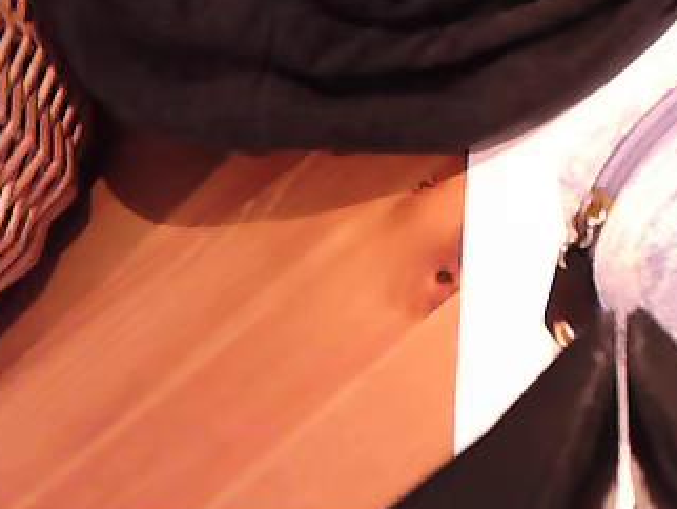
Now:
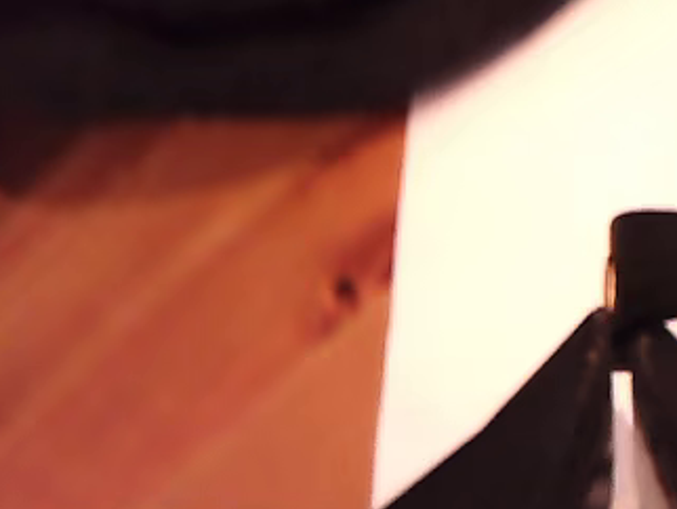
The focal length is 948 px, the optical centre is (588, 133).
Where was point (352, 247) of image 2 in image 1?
[449, 246]
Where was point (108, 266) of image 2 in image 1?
[244, 266]
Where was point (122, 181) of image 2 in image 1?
[252, 204]
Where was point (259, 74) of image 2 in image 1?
[383, 117]
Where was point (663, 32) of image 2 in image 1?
out of view
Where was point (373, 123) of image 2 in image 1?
[459, 159]
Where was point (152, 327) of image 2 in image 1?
[287, 308]
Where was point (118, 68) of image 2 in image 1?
[282, 107]
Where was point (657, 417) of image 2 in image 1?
on the gripper
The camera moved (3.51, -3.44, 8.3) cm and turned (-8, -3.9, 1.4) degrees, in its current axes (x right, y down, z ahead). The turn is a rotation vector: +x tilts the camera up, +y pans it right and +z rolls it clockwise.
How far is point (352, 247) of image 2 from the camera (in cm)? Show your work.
Same point in image 1: (449, 246)
Lens distortion: small
Without the rotation = (449, 246) rotated by (8, 3.9, -1.4) degrees = (516, 115)
Shift in x = 516 - 352 = 164 px
Pixels from centre = 516 - 588 = -72 px
Depth = (focal length · move right - pixels from centre · move ahead) / shift = (948 · 3.51 - (-72) · 8.3) / 164 = (3327.48 - (-597.6)) / 164 = 3925.08 / 164 = 23.9 cm
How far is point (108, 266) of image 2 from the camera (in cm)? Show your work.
Same point in image 1: (244, 266)
Lens distortion: small
Without the rotation = (244, 266) rotated by (8, 3.9, -1.4) degrees = (320, 139)
Shift in x = 320 - 108 = 212 px
Pixels from centre = 320 - 588 = -268 px
Depth = (focal length · move right - pixels from centre · move ahead) / shift = (948 · 3.51 - (-268) · 8.3) / 212 = (3327.48 - (-2224.4)) / 212 = 5551.88 / 212 = 26.2 cm
